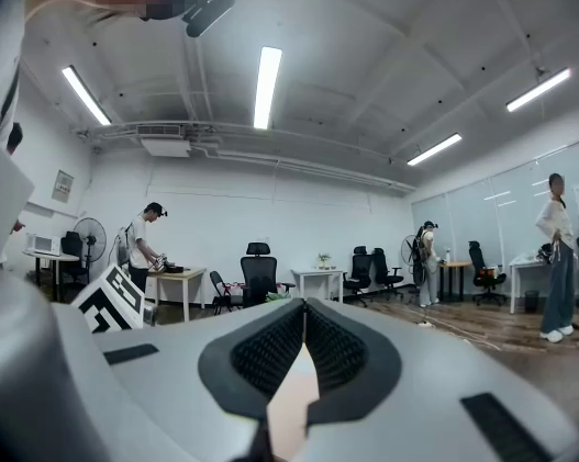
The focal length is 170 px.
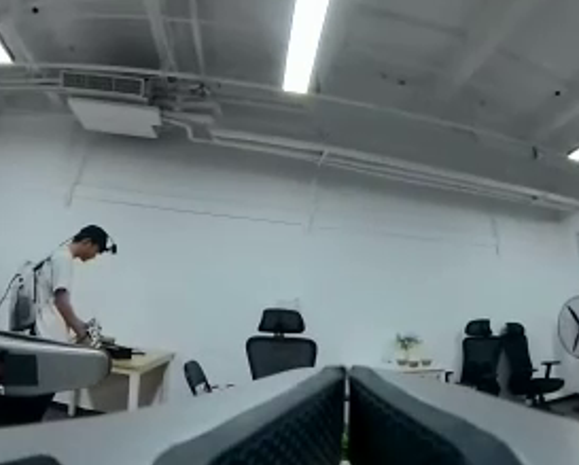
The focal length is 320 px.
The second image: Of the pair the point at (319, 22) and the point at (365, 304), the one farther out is the point at (365, 304).
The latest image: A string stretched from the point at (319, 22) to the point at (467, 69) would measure 191cm.
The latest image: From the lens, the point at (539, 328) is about 325cm away.
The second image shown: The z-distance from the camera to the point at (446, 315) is 324cm.
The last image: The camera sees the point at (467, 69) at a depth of 265cm.
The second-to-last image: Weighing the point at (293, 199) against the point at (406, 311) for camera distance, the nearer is the point at (406, 311).
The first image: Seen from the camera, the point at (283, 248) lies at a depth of 326cm.
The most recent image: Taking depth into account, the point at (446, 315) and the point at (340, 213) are 165cm apart.
